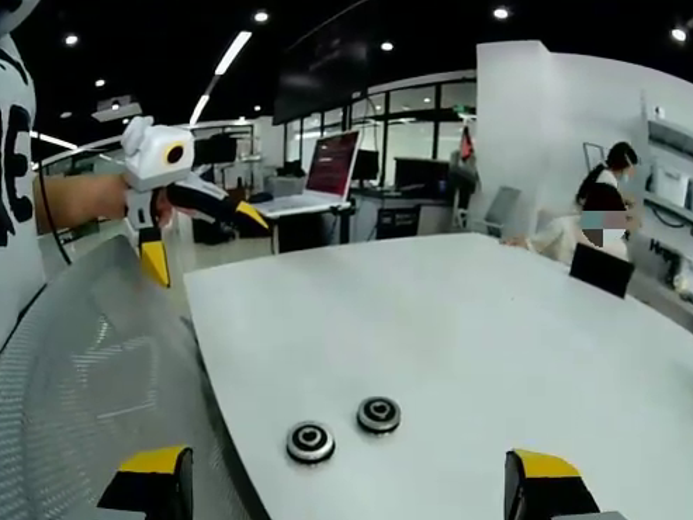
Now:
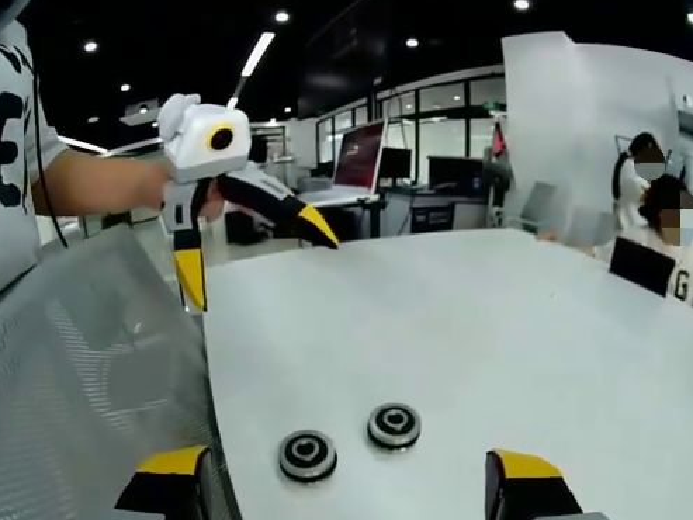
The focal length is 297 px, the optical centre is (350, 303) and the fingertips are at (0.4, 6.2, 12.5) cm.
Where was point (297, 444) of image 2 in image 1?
[302, 433]
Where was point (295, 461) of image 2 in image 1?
[301, 446]
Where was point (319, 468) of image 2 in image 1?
[321, 452]
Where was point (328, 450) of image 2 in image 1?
[327, 437]
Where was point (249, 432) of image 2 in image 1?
[255, 424]
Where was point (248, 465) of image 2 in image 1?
[257, 452]
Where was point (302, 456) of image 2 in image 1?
[307, 442]
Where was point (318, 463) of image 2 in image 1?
[320, 447]
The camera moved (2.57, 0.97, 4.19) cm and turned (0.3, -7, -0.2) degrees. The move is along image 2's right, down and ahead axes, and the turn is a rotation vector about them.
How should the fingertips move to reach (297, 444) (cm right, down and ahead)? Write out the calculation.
Same point in image 1: (302, 433)
Lens distortion: noticeable, but triangulation still works here
Without the rotation = (302, 433) rotated by (-0.3, 7, 0.2) degrees = (338, 433)
Shift in x = 338 - 297 = 41 px
Pixels from centre = 338 - 350 = -12 px
Depth = (focal length · move right - pixels from centre · move ahead) / shift = (297 · 2.57 - (-12) · 4.19) / 41 = (763.29 - (-50.28)) / 41 = 813.57 / 41 = 19.8 cm
Right of the camera ≈ -3.9 cm
Down from the camera ≈ 10.3 cm
Offset = (right, down, depth) - fingertips = (-3.9, 10.3, 19.8) - (0.4, 6.2, 12.5) = (-4.3, 4.1, 7.3) cm
Between the fingers? no
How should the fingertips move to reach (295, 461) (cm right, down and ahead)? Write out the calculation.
Same point in image 1: (301, 446)
Lens distortion: noticeable, but triangulation still works here
Without the rotation = (301, 446) rotated by (-0.3, 7, 0.2) degrees = (337, 446)
Shift in x = 337 - 295 = 42 px
Pixels from centre = 337 - 350 = -13 px
Depth = (focal length · move right - pixels from centre · move ahead) / shift = (297 · 2.57 - (-13) · 4.19) / 42 = (763.29 - (-54.47)) / 42 = 817.76 / 42 = 19.5 cm
Right of the camera ≈ -4.0 cm
Down from the camera ≈ 11.7 cm
Offset = (right, down, depth) - fingertips = (-4.0, 11.7, 19.5) - (0.4, 6.2, 12.5) = (-4.4, 5.5, 7.0) cm
Between the fingers? no
